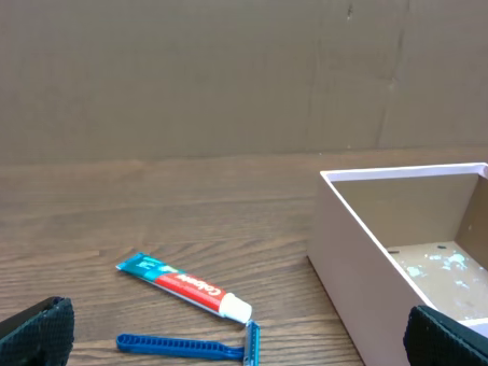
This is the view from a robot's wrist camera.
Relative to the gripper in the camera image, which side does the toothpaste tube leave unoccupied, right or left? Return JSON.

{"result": "right"}

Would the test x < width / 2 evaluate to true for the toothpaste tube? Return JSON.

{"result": "yes"}

